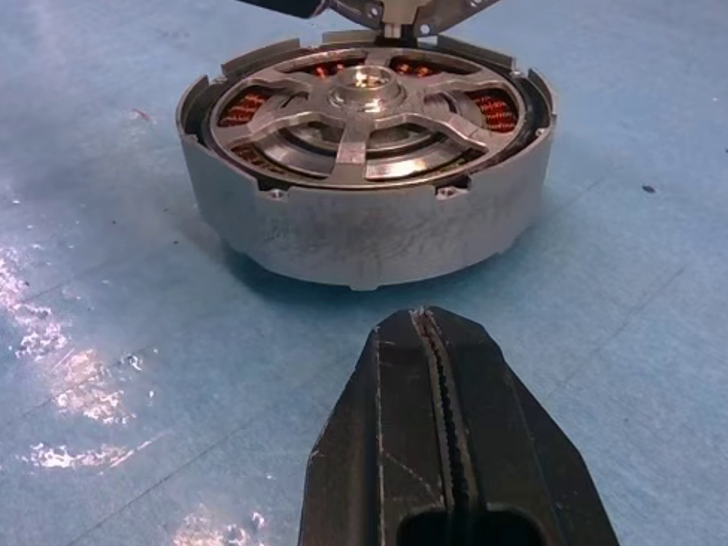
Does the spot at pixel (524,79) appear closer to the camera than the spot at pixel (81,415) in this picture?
No

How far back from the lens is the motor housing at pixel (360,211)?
12.2 cm

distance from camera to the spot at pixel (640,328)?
13.7 cm

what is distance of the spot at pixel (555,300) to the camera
14.5 cm

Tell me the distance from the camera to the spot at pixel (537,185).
14.4 cm

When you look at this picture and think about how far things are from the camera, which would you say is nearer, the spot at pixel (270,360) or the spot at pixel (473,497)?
The spot at pixel (473,497)

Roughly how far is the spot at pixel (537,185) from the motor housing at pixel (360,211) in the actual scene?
4.9 cm

